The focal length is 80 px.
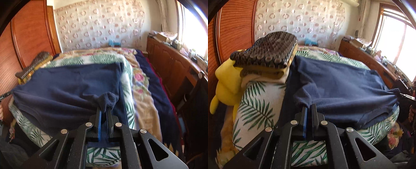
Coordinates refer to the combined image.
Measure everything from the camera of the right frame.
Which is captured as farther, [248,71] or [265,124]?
[248,71]

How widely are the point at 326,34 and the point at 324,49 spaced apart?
2.672 feet

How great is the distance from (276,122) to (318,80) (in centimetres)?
15.6

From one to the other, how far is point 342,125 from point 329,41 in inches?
89.73

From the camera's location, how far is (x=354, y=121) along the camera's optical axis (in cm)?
14.9

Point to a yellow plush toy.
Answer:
[226,85]

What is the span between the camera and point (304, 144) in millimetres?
115

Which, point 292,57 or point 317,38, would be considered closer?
point 292,57

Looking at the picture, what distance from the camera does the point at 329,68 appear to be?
30.2 centimetres

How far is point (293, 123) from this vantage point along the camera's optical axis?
7.3cm

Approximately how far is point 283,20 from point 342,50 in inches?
68.44

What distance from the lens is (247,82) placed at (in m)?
0.191

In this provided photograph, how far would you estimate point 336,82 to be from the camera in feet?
0.809

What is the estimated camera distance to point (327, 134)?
62 millimetres

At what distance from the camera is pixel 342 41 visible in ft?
6.679

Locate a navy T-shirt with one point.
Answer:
[338,85]

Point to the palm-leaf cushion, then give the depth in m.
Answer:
(261, 103), 0.154 m

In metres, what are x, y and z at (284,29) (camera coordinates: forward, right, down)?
(1.576, -0.649, -1.312)

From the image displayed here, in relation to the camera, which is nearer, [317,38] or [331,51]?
[331,51]

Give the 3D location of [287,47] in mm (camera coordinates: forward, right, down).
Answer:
(251, -82, -126)
